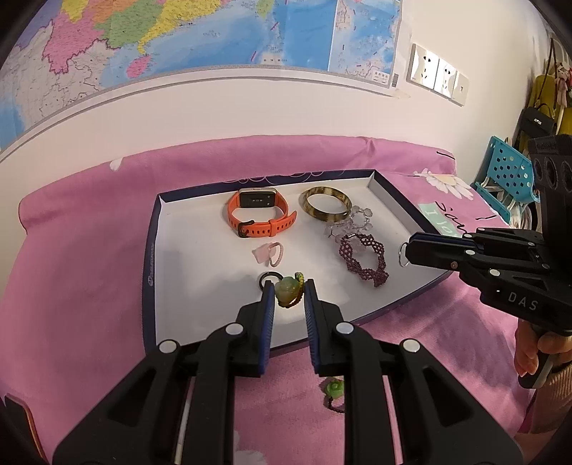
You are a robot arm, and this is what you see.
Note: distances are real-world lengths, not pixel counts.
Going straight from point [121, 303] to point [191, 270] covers 7.8 centimeters.
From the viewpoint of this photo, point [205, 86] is 23.9 centimeters away.
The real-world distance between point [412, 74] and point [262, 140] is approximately 33.3 centimeters.
